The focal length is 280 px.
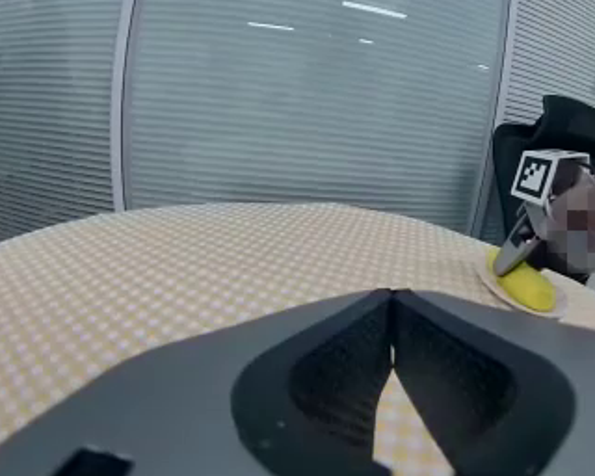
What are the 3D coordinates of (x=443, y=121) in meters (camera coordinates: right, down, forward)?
(0.407, -0.320, 0.671)

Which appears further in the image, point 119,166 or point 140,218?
point 119,166

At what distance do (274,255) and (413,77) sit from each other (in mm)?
583

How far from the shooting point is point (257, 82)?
2.114ft

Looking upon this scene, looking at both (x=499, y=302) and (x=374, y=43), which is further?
(x=374, y=43)

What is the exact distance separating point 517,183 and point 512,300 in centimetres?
16.6

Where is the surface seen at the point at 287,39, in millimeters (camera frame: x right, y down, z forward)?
(-51, -478, 592)

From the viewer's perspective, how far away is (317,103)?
0.663 metres

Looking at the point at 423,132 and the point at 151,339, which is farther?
the point at 423,132

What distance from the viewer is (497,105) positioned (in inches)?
24.62

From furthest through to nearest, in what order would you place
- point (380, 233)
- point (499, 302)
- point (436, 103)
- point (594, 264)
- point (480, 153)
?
1. point (480, 153)
2. point (436, 103)
3. point (380, 233)
4. point (499, 302)
5. point (594, 264)

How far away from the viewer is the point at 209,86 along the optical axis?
65.1 centimetres

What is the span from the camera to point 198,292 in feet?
1.241

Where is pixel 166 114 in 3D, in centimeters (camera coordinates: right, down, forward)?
(-35.4, -29.6, 68.5)

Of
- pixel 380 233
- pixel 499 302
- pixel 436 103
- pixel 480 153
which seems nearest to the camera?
pixel 499 302

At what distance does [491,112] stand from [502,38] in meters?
0.244

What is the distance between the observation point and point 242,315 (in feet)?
1.138

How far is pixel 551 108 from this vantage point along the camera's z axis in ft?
1.587

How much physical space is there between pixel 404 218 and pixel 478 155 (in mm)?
385

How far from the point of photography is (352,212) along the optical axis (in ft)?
2.098

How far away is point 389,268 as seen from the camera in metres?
0.439

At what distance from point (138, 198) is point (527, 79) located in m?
1.239

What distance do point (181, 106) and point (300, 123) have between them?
312 millimetres
